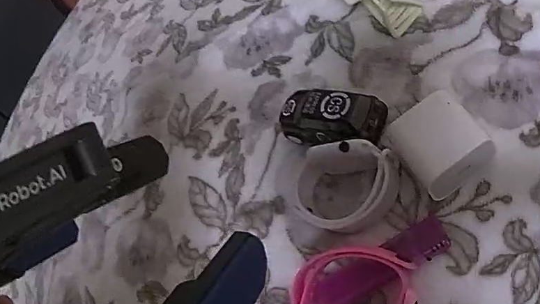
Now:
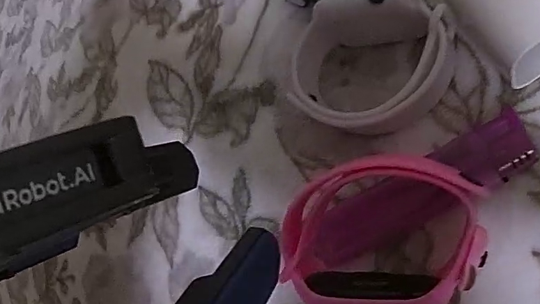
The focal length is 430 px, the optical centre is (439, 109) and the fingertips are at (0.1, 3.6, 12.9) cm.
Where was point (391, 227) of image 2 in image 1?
[360, 290]
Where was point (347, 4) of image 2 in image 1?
[327, 150]
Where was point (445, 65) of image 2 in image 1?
[390, 187]
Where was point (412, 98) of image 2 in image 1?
[370, 209]
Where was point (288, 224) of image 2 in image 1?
[295, 287]
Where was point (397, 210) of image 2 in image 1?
[362, 279]
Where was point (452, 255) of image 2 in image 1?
out of view
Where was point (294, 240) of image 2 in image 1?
[298, 298]
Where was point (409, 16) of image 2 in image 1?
[366, 157]
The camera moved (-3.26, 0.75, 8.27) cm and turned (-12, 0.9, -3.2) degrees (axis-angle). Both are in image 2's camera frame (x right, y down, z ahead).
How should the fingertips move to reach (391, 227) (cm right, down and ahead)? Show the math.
In image 1: (360, 290)
Lens distortion: too large to triangulate
Depth ≈ 13.5 cm
Right of the camera = (x - centre x) × depth / focal length = (391 - 439) × 13.5 / 430 = -1.5 cm
Down from the camera = (y - centre y) × depth / focal length = (227 - 109) × 13.5 / 430 = 3.7 cm
Offset = (right, down, depth) - fingertips = (-1.5, 3.7, 13.5) - (0.1, 3.6, 12.9) = (-1.6, 0.1, 0.6) cm
Is that point where the fingertips would close? maybe
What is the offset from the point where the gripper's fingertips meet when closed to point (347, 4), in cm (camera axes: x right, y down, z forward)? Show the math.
In image 1: (327, 150)
Lens distortion: too large to triangulate
Depth ≈ 13.9 cm
Right of the camera ≈ -3.1 cm
Down from the camera ≈ -3.5 cm
Offset = (right, down, depth) - fingertips = (-3.1, -3.5, 13.9) - (0.1, 3.6, 12.9) = (-3.2, -7.1, 1.0) cm
Is that point where the fingertips would close? no
